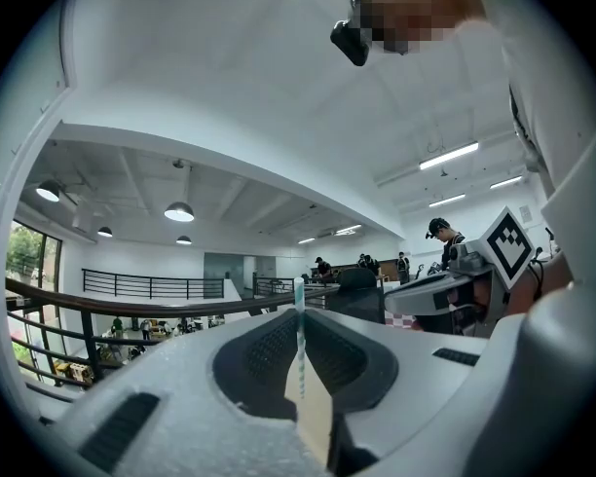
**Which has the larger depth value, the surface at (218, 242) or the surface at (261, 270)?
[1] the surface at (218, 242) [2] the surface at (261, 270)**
[2] the surface at (261, 270)

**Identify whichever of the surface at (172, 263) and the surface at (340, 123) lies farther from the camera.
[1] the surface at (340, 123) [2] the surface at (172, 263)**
[2] the surface at (172, 263)

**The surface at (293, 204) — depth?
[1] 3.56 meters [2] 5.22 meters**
[2] 5.22 meters

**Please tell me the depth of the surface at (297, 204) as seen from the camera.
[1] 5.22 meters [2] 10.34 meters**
[1] 5.22 meters

